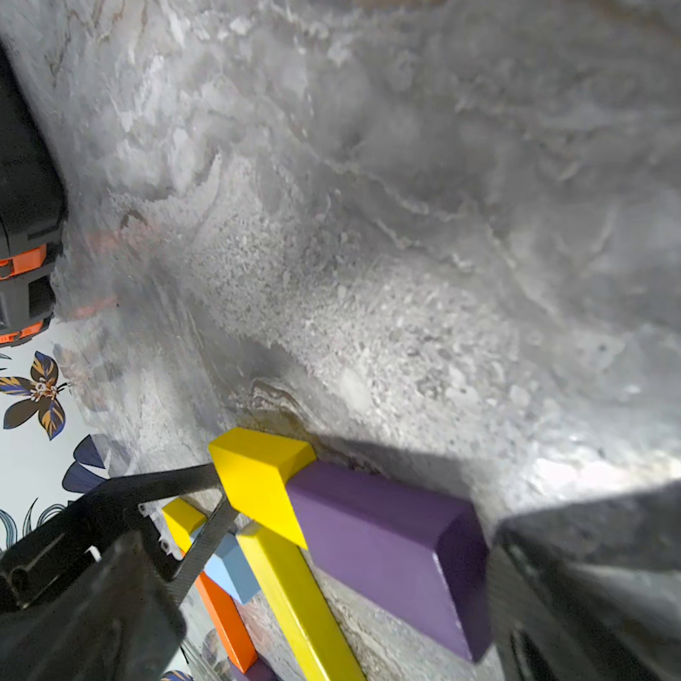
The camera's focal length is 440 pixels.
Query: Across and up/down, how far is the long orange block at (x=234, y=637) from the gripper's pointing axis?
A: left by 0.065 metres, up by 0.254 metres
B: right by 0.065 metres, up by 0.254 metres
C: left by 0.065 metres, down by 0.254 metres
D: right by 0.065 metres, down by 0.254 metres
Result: C
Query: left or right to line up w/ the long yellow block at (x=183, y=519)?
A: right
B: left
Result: B
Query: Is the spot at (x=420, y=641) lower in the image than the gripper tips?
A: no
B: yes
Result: B
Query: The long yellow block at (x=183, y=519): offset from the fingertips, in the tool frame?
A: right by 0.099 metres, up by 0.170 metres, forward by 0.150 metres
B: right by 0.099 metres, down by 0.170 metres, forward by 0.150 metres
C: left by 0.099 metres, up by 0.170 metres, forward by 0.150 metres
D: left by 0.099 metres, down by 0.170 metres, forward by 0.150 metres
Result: D
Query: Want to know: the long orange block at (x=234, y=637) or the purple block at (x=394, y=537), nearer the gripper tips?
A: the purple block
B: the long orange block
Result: A
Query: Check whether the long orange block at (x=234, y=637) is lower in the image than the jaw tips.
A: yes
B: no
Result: A
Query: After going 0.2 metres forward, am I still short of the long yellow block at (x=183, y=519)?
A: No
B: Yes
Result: A
